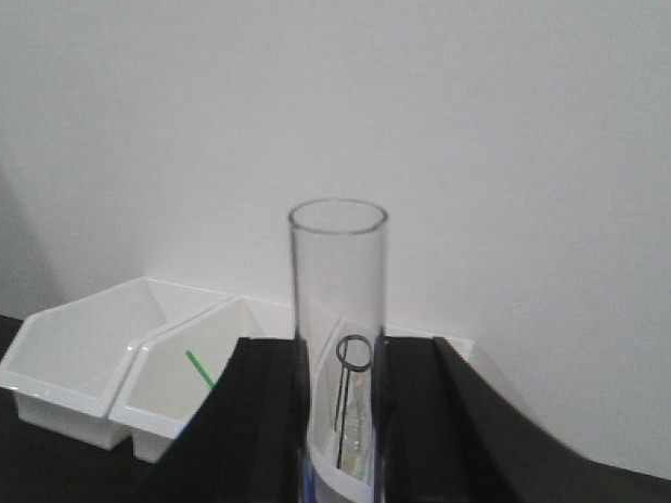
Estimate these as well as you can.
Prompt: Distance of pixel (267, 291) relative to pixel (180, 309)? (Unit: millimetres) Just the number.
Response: 137

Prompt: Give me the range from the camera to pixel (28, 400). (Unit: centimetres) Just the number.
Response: 58.0

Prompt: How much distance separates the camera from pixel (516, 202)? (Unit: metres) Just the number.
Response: 0.572

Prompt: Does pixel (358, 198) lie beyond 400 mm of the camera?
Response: yes

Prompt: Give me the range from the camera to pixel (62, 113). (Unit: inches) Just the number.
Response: 30.9

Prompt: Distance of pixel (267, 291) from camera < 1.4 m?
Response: yes

